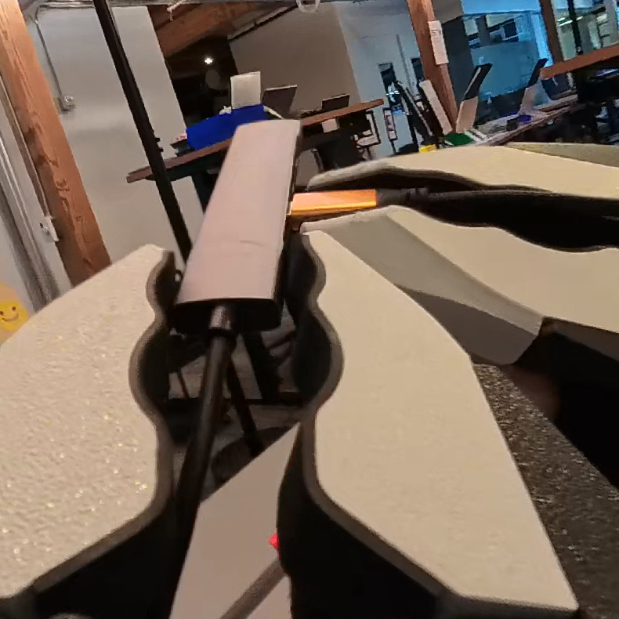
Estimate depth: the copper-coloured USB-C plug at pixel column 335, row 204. Close to 15.3 cm.
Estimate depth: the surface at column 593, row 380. Close to 13.5 cm.
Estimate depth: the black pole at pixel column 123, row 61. Close to 194.8 cm.
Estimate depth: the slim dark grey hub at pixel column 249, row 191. Close to 15.6 cm.
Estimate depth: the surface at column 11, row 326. Close to 44.8 cm.
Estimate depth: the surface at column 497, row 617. Close to 6.6 cm.
